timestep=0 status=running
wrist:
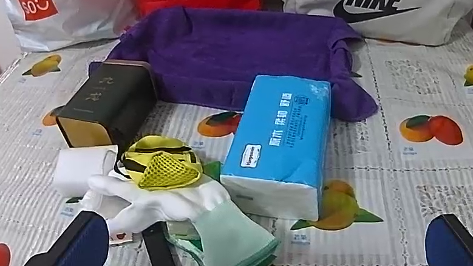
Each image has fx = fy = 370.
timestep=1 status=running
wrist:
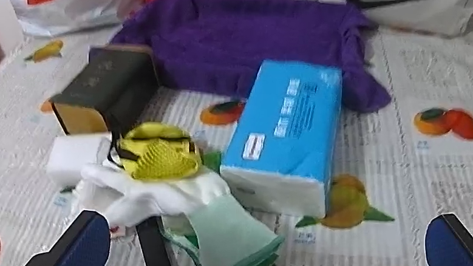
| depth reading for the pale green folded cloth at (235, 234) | 26.9 centimetres |
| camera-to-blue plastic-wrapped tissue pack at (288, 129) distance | 32.4 centimetres |
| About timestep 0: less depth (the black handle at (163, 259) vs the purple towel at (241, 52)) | the black handle |
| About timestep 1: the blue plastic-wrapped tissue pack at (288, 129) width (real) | 8.8 centimetres |
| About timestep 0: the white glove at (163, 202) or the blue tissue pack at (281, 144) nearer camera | the white glove |
